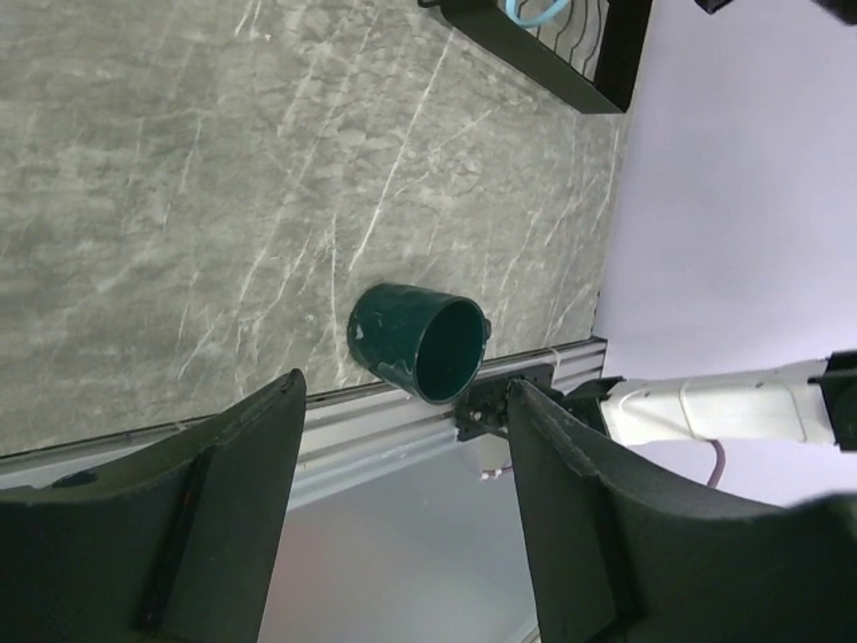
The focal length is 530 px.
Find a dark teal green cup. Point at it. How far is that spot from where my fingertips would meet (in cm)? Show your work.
Where the fingertips would meet: at (405, 387), depth ≈ 14.9 cm
Dark teal green cup: at (421, 338), depth ≈ 39.0 cm
Ahead = object depth - fingertip depth = 39.0 - 14.9 = 24.1 cm
Right of the fingertips ≈ 0.2 cm
Down from the fingertips ≈ -0.8 cm
Distance = sqrt(ahead^2 + right^2 + down^2) = sqrt(24.1^2 + 0.2^2 + (-0.8)^2) = 24.1 cm
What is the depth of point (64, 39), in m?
0.26
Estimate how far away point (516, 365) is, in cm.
66.5
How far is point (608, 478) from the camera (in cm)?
8.0
